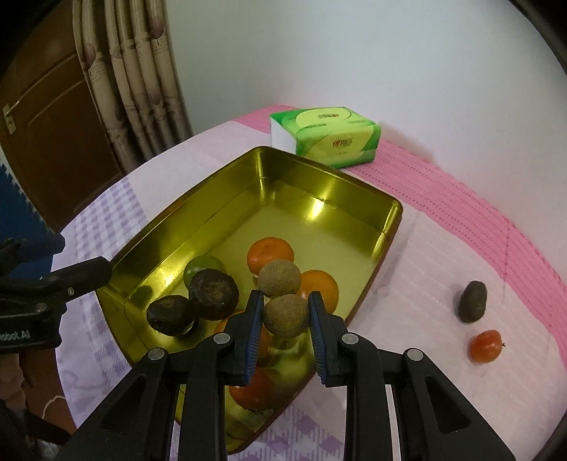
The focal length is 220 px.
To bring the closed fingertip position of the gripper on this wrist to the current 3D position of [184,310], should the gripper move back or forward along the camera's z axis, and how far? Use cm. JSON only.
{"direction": "forward", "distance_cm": 2.0}

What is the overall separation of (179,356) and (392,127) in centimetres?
43.1

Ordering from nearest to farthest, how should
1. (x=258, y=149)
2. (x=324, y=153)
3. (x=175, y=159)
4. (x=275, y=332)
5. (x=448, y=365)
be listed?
(x=275, y=332) < (x=448, y=365) < (x=258, y=149) < (x=324, y=153) < (x=175, y=159)

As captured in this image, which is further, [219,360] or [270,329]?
[270,329]

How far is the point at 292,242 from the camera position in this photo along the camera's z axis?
0.702 feet

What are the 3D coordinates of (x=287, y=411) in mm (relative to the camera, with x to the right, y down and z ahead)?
(3, 124, 123)

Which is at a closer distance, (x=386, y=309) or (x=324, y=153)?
(x=386, y=309)

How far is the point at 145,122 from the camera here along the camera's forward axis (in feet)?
2.501

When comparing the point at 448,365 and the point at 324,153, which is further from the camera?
the point at 324,153

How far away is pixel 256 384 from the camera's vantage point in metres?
0.116

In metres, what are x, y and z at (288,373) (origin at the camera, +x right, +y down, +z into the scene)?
(0.003, 0.099, 0.141)

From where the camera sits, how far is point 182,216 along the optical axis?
0.201 meters

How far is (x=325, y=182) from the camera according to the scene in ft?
0.730

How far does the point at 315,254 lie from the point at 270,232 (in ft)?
0.168

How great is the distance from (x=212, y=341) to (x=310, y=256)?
0.463ft

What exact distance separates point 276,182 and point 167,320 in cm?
19.7

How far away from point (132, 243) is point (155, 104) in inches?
38.27

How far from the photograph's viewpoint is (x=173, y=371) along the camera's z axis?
63 mm

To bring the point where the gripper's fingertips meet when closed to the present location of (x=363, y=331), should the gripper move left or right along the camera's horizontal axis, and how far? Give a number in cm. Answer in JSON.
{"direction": "right", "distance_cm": 6.3}

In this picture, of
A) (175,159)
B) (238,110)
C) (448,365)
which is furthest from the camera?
(238,110)

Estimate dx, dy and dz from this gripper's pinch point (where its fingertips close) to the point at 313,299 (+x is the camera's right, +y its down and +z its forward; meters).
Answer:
(0.014, -0.006, -0.019)

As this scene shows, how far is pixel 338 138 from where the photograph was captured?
0.249 meters

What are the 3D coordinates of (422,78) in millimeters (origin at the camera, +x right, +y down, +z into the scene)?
(220, -255, 222)

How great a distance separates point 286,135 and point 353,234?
0.149m

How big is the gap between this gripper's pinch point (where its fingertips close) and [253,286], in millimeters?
65

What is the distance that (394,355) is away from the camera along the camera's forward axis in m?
0.070

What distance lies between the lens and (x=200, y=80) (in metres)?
0.641
